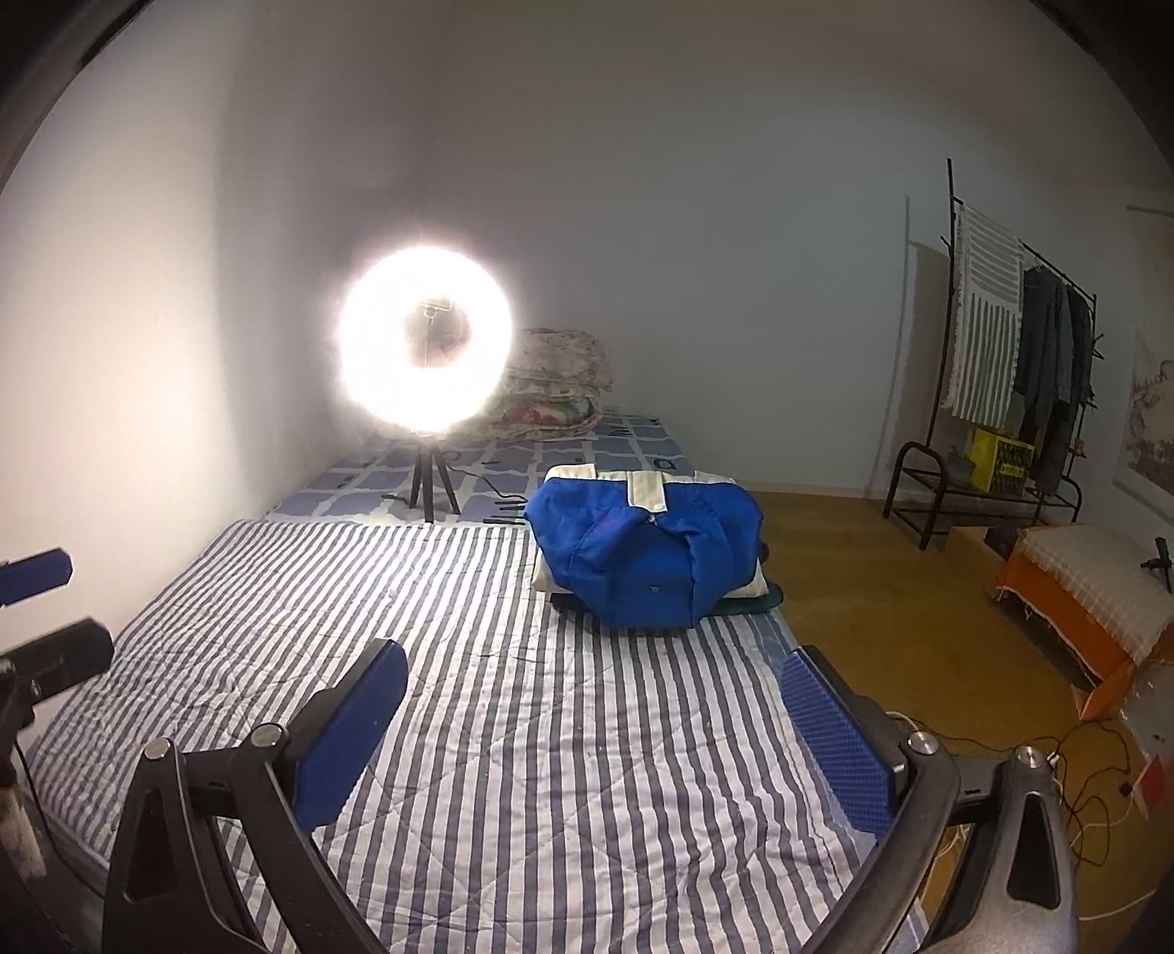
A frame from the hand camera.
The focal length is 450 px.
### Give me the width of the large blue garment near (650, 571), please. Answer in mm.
152 mm

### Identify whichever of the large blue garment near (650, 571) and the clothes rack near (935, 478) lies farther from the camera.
the clothes rack

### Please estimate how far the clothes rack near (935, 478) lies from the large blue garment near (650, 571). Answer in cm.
186.9 cm

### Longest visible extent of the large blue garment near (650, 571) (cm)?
27.6 cm

